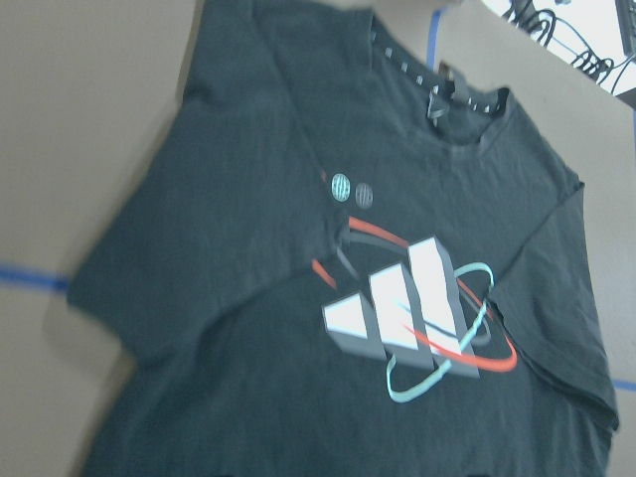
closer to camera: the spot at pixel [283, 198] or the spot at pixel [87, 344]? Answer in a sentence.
Comparing the spot at pixel [283, 198] with the spot at pixel [87, 344], the nearer to the camera is the spot at pixel [87, 344].
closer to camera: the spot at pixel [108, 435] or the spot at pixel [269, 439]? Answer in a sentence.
Comparing the spot at pixel [108, 435] with the spot at pixel [269, 439], the nearer to the camera is the spot at pixel [108, 435].
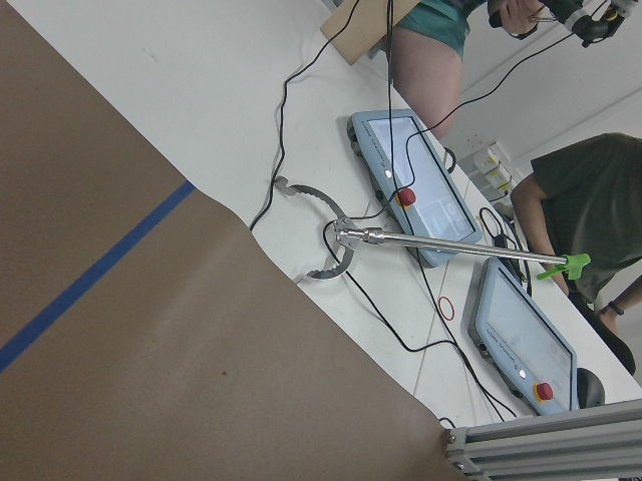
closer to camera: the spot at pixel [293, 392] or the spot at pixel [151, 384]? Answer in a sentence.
Comparing the spot at pixel [293, 392] with the spot at pixel [151, 384], the nearer to the camera is the spot at pixel [151, 384].
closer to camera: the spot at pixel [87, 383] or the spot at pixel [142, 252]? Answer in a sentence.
Comparing the spot at pixel [87, 383] with the spot at pixel [142, 252], the nearer to the camera is the spot at pixel [87, 383].
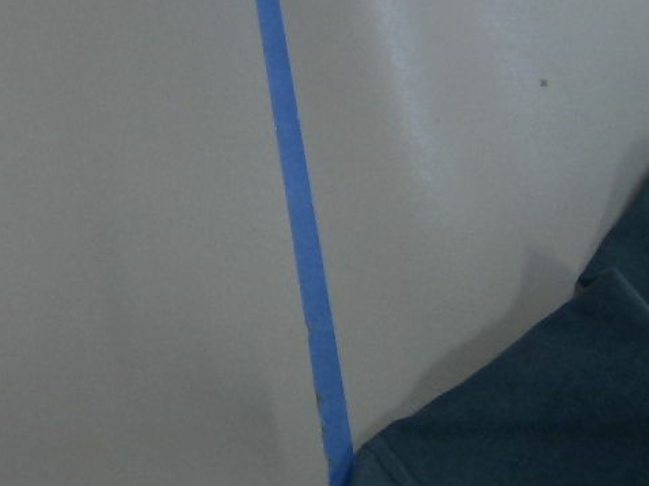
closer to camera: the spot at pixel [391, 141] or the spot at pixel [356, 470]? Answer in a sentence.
Comparing the spot at pixel [391, 141] with the spot at pixel [356, 470], the nearer to the camera is the spot at pixel [356, 470].
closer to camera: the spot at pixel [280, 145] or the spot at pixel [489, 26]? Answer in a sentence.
Comparing the spot at pixel [280, 145] with the spot at pixel [489, 26], the nearer to the camera is the spot at pixel [280, 145].
